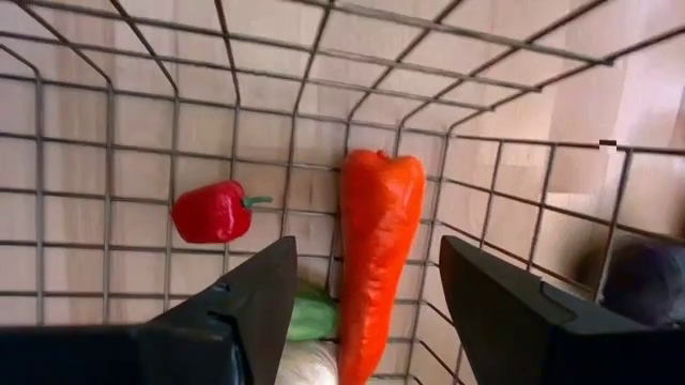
What is the depth value of the carrot seen at <377, 246>?
a) 17.0 centimetres
b) 29.2 centimetres
a) 17.0 centimetres
Distance of the red pepper seen at <211, 210> from the lens?
a) 16.2 centimetres
b) 7.9 centimetres
c) 3.8 centimetres
d) 1.9 centimetres
a) 16.2 centimetres
How far away from the viewer does pixel <49, 198> sit?
a) 25.0 centimetres
b) 36.3 centimetres
c) 17.2 centimetres
c) 17.2 centimetres
Which is at a greater distance from the camera, pixel <181, 168> or pixel <513, 296>?
a) pixel <181, 168>
b) pixel <513, 296>
a) pixel <181, 168>
